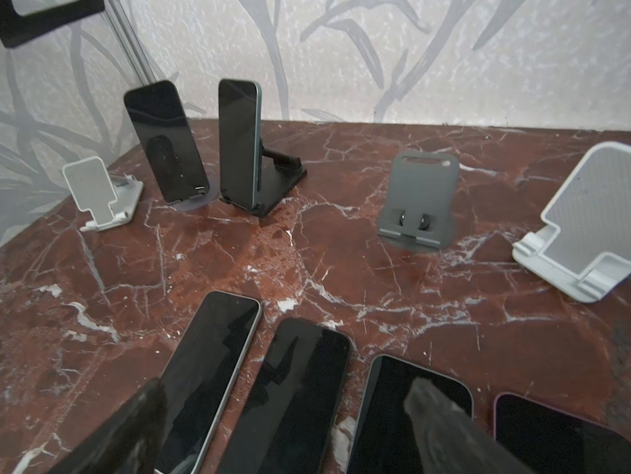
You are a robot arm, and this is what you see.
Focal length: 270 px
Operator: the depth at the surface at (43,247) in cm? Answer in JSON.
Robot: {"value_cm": 39.6}
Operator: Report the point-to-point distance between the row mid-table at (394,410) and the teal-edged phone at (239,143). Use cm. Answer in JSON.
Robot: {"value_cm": 30.9}
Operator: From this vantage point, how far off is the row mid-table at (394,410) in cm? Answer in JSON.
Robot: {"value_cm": 20.4}
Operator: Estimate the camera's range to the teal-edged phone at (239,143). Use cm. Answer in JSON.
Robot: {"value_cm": 33.5}
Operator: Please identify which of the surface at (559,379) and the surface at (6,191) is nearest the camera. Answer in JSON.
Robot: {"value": "surface at (559,379)"}
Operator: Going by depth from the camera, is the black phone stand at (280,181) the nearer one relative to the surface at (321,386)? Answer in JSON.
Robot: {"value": false}
